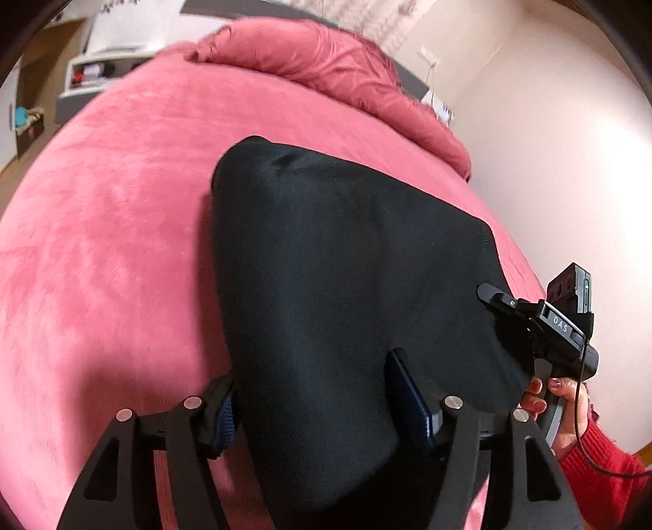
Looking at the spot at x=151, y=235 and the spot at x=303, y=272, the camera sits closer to the spot at x=303, y=272.
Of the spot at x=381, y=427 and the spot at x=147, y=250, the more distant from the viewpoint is the spot at x=147, y=250.
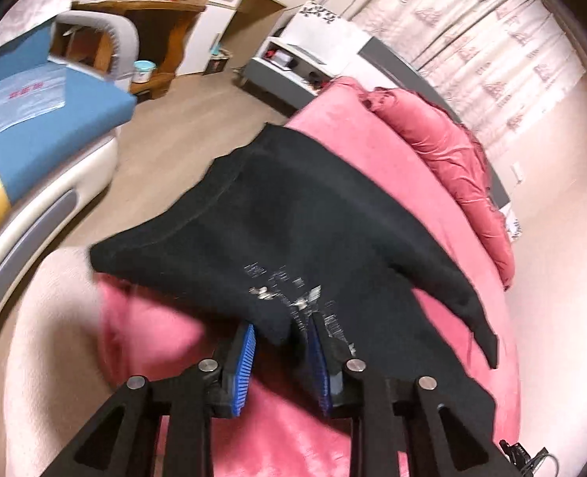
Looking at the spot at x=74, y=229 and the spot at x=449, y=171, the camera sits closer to the spot at x=74, y=229.
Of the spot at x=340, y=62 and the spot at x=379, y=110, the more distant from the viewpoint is the spot at x=340, y=62.
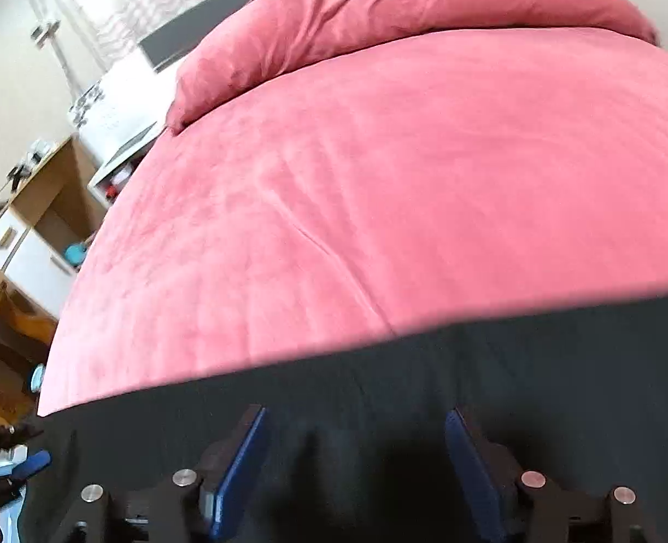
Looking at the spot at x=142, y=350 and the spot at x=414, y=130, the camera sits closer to the spot at x=142, y=350.
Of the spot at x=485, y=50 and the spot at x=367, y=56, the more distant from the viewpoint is the spot at x=367, y=56.
